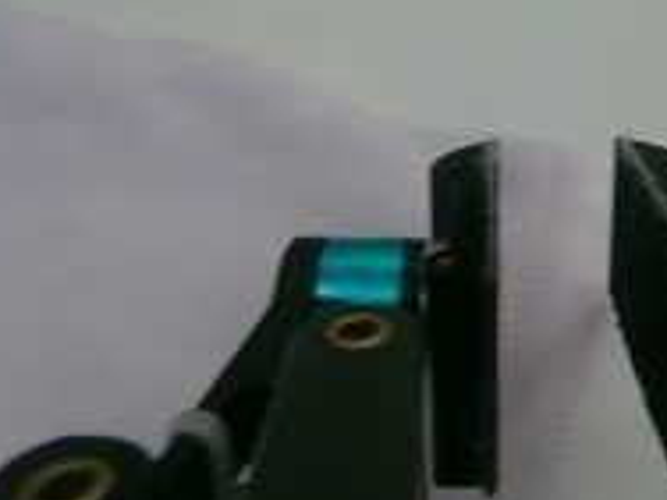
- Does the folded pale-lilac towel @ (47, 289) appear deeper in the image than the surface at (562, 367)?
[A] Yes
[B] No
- A
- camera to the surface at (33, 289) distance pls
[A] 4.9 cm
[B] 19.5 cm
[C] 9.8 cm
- B
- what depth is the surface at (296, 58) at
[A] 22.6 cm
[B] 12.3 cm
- A
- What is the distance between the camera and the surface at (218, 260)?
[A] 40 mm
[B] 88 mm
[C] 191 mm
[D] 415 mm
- C
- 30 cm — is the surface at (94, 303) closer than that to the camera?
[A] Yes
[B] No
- A
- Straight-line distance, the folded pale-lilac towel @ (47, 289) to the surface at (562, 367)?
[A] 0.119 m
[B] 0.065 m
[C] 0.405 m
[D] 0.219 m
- A
